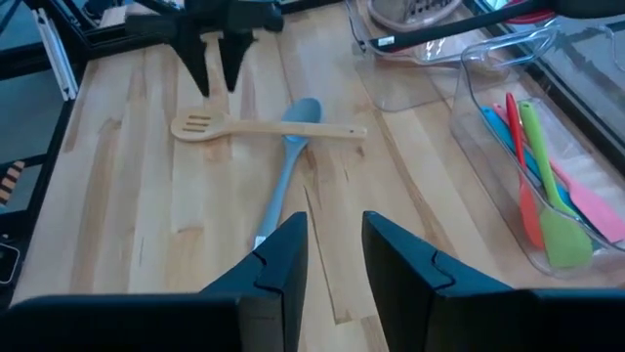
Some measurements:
To be level with the spatula at (x=253, y=127), the gripper must still advance thirty-four centimetres.
For alignment with the spatula at (x=253, y=127), the direction of travel is left.
